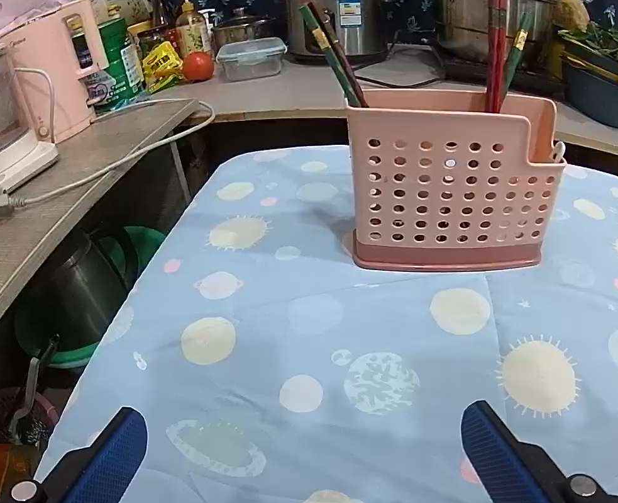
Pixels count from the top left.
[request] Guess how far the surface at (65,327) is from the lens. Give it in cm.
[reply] 52.1 centimetres.
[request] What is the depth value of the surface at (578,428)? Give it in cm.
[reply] It's roughly 19.9 centimetres from the lens.
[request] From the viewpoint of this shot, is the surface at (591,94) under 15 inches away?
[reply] no
